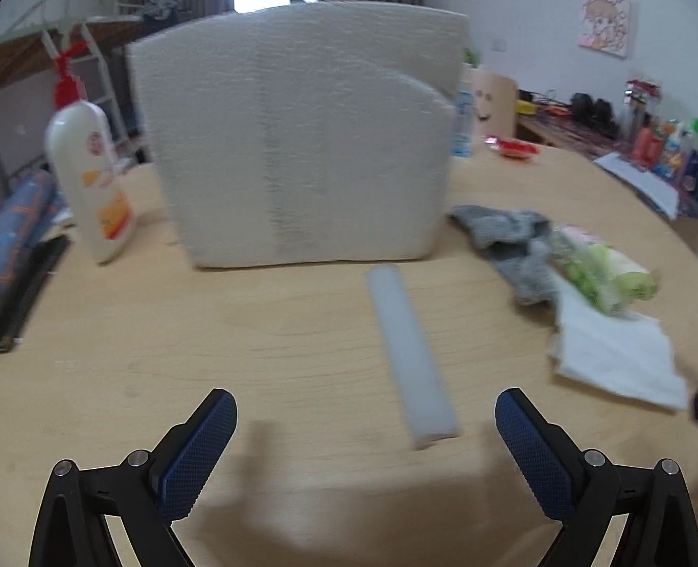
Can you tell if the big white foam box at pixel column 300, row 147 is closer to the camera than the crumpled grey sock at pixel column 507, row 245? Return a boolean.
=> true
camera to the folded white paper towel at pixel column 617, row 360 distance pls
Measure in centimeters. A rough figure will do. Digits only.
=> 13
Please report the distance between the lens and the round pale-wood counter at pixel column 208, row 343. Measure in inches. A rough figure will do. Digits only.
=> 7
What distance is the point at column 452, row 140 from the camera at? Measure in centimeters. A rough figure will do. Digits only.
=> 16
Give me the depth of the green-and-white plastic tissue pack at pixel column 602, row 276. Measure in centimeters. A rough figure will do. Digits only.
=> 16
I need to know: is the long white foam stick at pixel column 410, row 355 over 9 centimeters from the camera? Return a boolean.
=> true
